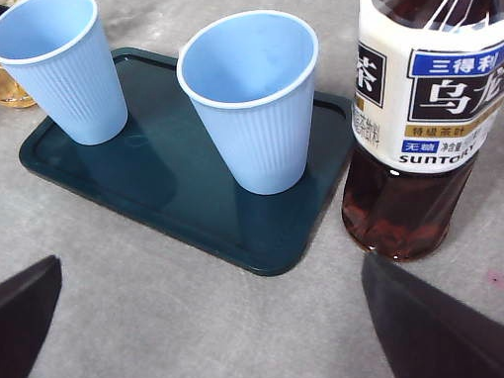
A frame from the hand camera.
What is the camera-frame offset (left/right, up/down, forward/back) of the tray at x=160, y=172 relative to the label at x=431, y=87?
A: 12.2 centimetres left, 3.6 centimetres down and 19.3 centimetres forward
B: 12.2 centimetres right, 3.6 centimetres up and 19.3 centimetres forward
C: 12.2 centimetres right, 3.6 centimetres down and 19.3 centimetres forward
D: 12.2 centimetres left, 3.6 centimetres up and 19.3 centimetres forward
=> A
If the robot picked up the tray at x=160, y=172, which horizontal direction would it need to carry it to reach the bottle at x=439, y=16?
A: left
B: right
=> B
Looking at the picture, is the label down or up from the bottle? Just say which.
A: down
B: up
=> A
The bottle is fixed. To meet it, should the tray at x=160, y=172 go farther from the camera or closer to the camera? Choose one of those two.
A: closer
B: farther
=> A
